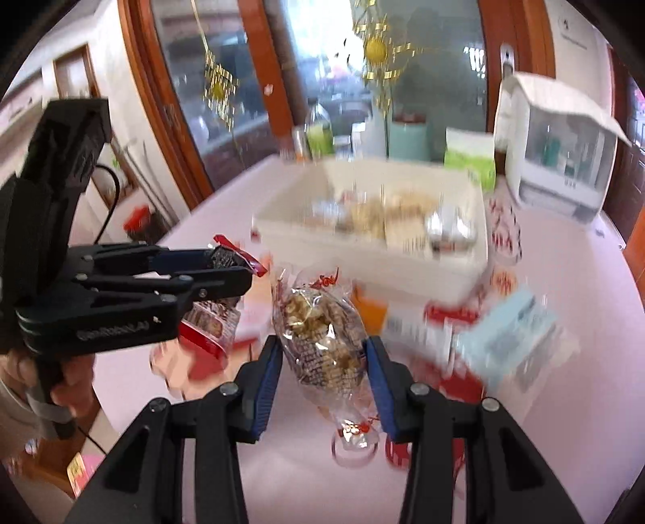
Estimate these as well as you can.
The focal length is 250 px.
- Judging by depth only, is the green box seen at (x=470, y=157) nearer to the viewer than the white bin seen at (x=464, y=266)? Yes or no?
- no
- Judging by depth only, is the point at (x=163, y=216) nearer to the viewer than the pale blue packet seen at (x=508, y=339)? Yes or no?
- no
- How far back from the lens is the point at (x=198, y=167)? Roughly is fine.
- The camera is 1.10 meters from the point at (x=198, y=167).
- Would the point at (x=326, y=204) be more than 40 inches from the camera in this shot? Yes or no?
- no
